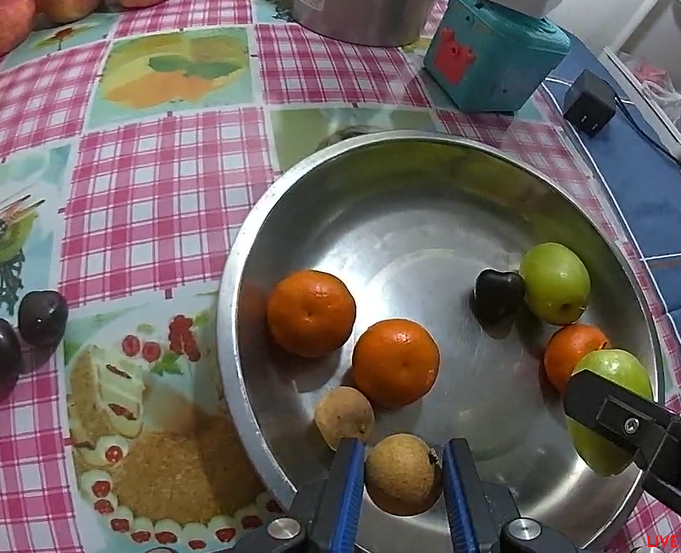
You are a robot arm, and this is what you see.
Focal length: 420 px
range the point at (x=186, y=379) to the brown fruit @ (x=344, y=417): 7.1 cm
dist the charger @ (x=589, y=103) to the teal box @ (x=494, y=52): 13.4 cm
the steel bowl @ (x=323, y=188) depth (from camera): 19.9 cm
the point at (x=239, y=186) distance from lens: 21.9 cm
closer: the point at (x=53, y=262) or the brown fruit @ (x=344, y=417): the brown fruit @ (x=344, y=417)
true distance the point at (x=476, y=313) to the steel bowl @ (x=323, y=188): 10.1 cm
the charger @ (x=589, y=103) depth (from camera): 30.4 cm
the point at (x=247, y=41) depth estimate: 28.6 cm
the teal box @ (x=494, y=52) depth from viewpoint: 24.0 cm
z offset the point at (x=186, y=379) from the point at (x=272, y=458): 3.9 cm
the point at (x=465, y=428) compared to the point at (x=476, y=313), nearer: the point at (x=465, y=428)
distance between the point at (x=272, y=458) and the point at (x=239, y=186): 14.4 cm
